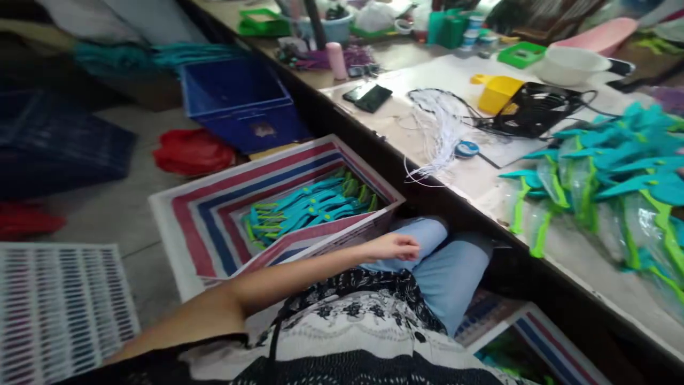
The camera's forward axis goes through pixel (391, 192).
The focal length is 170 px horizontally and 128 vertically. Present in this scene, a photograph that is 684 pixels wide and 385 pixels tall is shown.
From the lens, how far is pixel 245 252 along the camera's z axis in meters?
0.885

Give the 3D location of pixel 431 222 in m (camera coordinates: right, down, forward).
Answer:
(0.123, 0.122, 0.524)

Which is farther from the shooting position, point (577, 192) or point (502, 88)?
point (502, 88)

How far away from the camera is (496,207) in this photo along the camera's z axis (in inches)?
16.27

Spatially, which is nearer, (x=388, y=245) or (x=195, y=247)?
(x=388, y=245)

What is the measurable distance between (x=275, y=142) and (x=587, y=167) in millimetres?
1228

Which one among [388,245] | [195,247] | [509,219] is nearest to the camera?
[388,245]

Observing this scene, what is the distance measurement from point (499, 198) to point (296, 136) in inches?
40.69

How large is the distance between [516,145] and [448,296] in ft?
1.885

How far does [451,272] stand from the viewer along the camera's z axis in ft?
1.385

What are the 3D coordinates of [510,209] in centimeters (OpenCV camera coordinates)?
(28.7, 5.3, 41.1)

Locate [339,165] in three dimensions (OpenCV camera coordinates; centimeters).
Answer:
(-33.3, -23.3, 107.6)

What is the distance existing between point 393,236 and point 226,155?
3.427ft

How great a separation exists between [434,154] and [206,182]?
0.934 m

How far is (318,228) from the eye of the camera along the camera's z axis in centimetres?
74.5

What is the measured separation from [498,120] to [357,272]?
27.08 inches

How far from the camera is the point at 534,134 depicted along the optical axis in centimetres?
50.5

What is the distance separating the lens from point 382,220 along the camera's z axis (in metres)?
0.992

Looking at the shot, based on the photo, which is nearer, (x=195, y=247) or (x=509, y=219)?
(x=509, y=219)

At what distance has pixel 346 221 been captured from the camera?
28.32 inches

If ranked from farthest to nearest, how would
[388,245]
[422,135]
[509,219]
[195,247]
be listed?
1. [195,247]
2. [422,135]
3. [509,219]
4. [388,245]

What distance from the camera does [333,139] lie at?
0.862 m

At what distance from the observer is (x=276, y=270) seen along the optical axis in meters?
0.264
